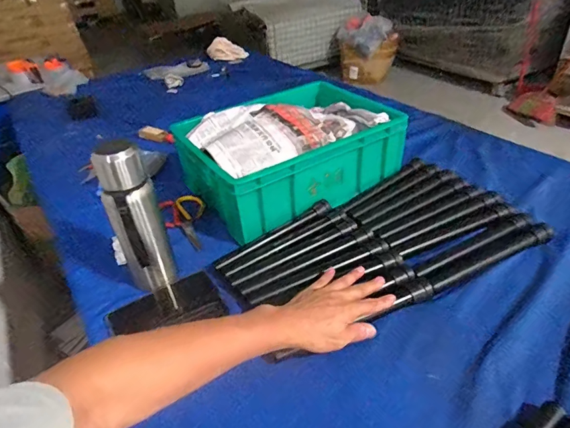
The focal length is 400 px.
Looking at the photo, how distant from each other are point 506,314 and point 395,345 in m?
0.171

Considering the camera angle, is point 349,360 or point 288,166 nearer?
point 349,360

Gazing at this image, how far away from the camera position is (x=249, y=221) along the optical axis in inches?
27.22

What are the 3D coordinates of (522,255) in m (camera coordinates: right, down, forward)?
(0.376, 0.066, 0.633)

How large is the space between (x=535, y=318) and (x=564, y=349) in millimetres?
52

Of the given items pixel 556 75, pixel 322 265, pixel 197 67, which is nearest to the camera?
pixel 322 265

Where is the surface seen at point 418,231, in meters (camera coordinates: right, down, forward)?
(0.234, 0.030, 0.701)

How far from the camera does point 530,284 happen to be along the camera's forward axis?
59.6 centimetres

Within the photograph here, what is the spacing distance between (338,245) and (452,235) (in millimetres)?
198

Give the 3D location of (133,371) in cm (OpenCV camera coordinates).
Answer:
(-14.0, 14.6, 37.0)

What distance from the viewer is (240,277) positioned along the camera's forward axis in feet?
2.114

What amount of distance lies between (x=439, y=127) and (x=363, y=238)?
1.716ft

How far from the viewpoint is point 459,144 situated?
97.2cm

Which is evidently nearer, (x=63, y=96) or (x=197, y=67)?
(x=63, y=96)

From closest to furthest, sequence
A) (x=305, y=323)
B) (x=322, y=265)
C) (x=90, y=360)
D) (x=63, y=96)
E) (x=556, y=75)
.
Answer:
(x=90, y=360) → (x=305, y=323) → (x=322, y=265) → (x=63, y=96) → (x=556, y=75)

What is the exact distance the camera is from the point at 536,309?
1.844ft

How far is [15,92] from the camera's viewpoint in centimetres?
153.1

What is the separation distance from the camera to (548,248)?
64.6 cm

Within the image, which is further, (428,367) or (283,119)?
(283,119)

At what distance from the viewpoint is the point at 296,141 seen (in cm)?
75.3

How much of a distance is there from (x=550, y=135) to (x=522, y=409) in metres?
2.339

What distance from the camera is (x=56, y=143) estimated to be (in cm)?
123.3

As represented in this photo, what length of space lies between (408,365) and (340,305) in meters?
0.117
